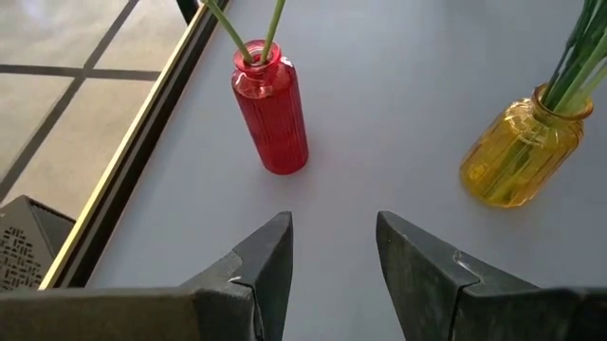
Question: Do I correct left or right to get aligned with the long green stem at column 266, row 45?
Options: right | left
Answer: left

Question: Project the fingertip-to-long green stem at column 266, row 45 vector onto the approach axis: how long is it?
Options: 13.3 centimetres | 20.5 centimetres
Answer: 13.3 centimetres

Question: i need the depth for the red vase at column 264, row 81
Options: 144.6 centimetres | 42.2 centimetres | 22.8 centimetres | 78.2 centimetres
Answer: 22.8 centimetres

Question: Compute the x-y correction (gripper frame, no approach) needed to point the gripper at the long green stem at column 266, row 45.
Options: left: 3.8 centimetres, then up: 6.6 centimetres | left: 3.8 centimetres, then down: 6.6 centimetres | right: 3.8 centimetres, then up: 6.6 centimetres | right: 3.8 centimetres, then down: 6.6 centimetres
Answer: left: 3.8 centimetres, then up: 6.6 centimetres

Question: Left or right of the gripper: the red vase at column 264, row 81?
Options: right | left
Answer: left

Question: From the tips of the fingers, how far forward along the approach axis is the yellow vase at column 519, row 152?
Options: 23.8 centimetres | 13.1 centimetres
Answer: 13.1 centimetres

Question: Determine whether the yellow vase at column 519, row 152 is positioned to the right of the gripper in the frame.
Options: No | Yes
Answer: Yes

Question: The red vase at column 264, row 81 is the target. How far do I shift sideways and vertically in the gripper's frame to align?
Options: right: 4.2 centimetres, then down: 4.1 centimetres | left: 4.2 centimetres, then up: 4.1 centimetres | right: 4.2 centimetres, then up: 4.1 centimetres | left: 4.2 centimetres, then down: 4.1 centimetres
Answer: left: 4.2 centimetres, then up: 4.1 centimetres

